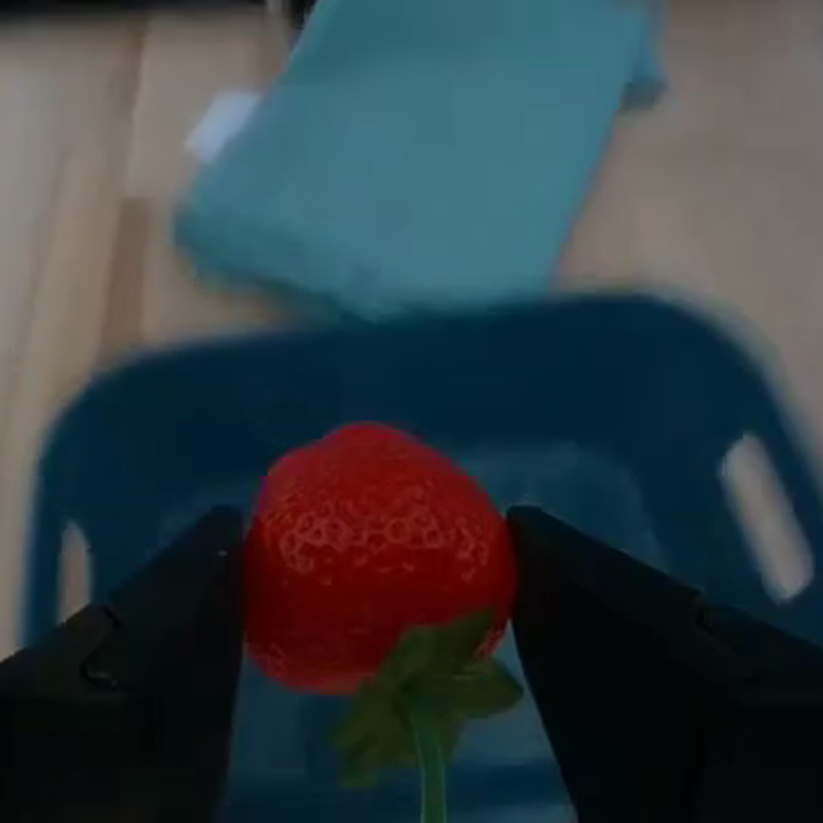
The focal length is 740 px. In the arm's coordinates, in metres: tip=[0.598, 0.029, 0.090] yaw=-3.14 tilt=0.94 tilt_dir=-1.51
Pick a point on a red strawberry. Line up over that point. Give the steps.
Red strawberry: at (376, 556)
Spot straight below the gripper: (378, 547)
Error right in the image ≈ -0.001 m
Error up in the image ≈ -0.007 m
Image right, in the arm's axes = (cos(yaw), sin(yaw)) = (cos(-3.14), sin(-3.14)) = (-1.000, -0.002)
Image up, in the arm's axes = (-sin(yaw), cos(yaw)) = (0.002, -1.000)
Move = error right · image right + error up · image up = -0.001 · (-1.000, -0.002) + (-0.007) · (0.002, -1.000) = (0.001, 0.007) m
New position = tip + move = (0.598, 0.029) + (0.001, 0.007) = (0.599, 0.036) m
Distance to move = √(0.001² + 0.007²) = 0.007 m
Already lined up (within 0.02 m)? 0.007 < 0.02, so yes
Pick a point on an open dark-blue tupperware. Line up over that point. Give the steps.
Open dark-blue tupperware: at (604, 412)
Spot straight below the gripper: (378, 547)
Error right in the image ≈ 0.063 m
Error up in the image ≈ 0.067 m
Image right, in the arm's axes = (cos(yaw), sin(yaw)) = (cos(-3.14), sin(-3.14)) = (-1.000, -0.002)
Image up, in the arm's axes = (-sin(yaw), cos(yaw)) = (0.002, -1.000)
Move = error right · image right + error up · image up = 0.063 · (-1.000, -0.002) + 0.067 · (0.002, -1.000) = (-0.063, -0.067) m
New position = tip + move = (0.598, 0.029) + (-0.063, -0.067) = (0.535, -0.038) m
Distance to move = √((-0.063)² + (-0.067)²) = 0.092 m
Already lined up (within 0.02 m)? 0.092 ≥ 0.02, so no
